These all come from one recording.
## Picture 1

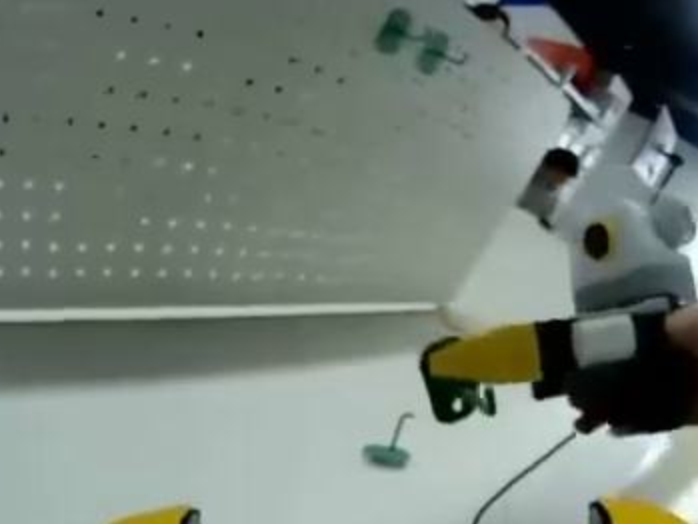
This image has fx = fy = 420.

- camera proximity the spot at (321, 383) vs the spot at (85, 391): the spot at (85, 391)
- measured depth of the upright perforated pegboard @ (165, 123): 287 mm
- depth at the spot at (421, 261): 548 mm
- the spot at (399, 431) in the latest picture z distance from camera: 347 mm
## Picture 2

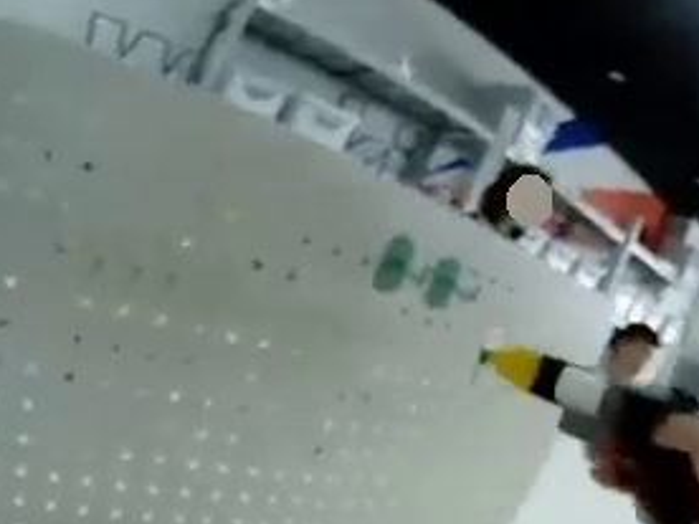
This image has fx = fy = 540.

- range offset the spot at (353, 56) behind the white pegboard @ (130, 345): 2075 mm
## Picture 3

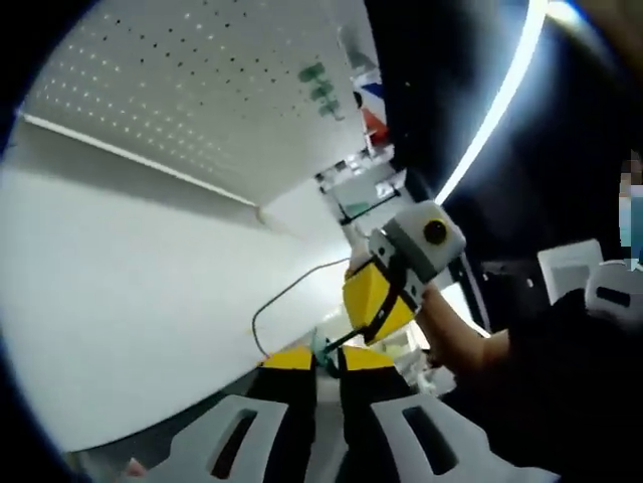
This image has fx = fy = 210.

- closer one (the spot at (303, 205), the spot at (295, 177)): the spot at (295, 177)
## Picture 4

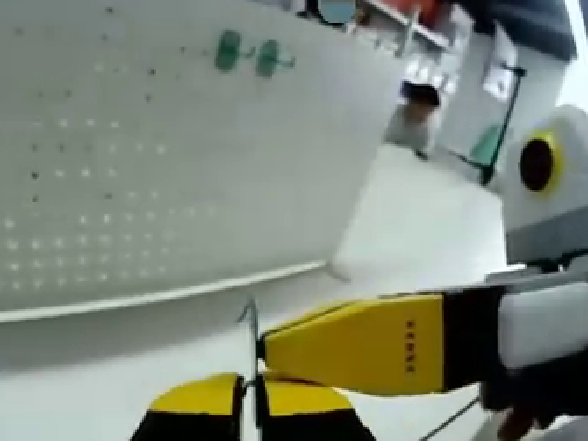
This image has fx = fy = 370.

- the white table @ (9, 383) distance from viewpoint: 257 mm
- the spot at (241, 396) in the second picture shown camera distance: 372 mm
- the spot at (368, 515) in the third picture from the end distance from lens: 461 mm
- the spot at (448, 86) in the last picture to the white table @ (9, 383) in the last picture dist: 5327 mm
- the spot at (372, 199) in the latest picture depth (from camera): 1082 mm
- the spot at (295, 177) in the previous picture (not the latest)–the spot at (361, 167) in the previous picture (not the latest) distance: 4687 mm
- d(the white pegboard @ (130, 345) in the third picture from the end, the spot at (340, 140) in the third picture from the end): 2125 mm
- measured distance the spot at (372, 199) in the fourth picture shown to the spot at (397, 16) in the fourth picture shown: 3047 mm
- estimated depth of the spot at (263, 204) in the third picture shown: 625 mm
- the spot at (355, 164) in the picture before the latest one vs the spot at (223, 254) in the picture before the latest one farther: the spot at (355, 164) in the picture before the latest one
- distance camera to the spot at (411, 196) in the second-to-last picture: 5210 mm
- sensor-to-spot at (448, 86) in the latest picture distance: 4583 mm
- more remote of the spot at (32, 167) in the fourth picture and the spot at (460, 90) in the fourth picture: the spot at (460, 90) in the fourth picture
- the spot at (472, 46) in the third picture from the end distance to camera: 3249 mm
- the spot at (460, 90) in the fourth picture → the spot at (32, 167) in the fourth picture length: 5447 mm
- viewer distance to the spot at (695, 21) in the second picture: 2222 mm
